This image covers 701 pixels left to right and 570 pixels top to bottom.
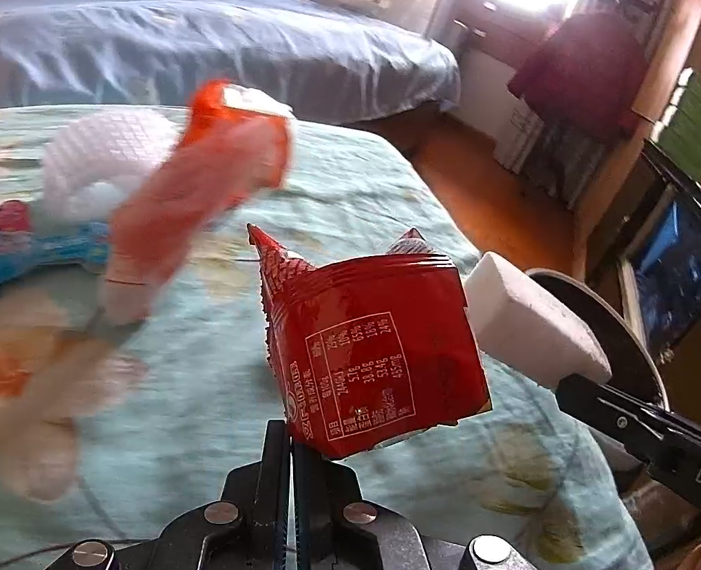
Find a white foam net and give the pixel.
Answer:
(99, 160)

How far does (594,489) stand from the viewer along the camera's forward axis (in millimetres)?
181

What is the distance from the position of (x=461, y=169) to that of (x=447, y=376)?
79.65 inches

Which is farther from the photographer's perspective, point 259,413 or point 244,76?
point 244,76

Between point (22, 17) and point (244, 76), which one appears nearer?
point (22, 17)

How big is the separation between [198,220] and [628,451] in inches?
7.80

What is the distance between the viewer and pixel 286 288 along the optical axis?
4.35 inches

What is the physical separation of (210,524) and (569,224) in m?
2.335

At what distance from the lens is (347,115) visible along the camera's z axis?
96.8cm

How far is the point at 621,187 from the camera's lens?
54.53 inches

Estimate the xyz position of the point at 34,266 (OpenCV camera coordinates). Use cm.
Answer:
(-15.1, -1.3, 16.5)

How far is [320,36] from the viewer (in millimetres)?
774

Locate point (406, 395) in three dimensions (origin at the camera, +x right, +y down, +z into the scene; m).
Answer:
(0.014, 0.026, 0.099)

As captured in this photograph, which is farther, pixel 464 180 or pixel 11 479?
pixel 464 180

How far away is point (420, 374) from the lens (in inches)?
3.98

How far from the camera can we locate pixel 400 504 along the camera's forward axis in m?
0.148

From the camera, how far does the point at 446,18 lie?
1.576 m

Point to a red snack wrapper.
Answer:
(374,345)

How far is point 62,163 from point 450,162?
1969 mm
